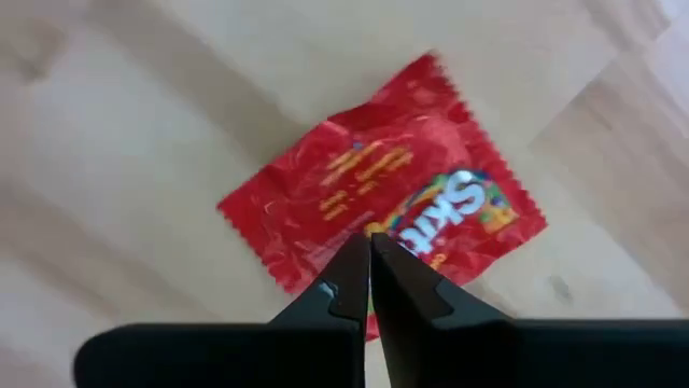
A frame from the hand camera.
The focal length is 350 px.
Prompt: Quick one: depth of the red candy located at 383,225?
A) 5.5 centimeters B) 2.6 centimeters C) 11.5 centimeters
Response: C

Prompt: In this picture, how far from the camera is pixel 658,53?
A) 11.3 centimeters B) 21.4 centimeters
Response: A

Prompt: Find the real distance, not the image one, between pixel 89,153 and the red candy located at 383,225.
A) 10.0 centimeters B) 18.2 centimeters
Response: A

